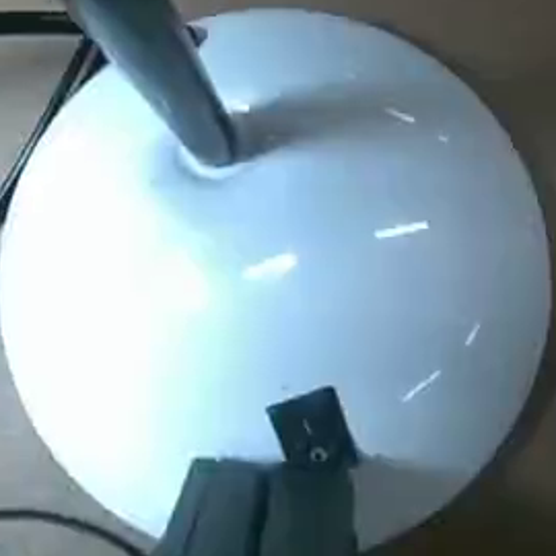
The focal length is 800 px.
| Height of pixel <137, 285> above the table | 1.6 centimeters |
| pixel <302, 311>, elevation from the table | 2.4 centimeters |
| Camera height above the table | 20.6 centimeters |
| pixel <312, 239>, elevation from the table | 2.3 centimeters |
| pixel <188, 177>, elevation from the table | 2.2 centimeters |
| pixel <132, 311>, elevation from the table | 1.6 centimeters |
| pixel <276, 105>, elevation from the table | 2.1 centimeters |
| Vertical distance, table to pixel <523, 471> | 0.0 centimeters |
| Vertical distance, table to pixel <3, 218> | 0.0 centimeters |
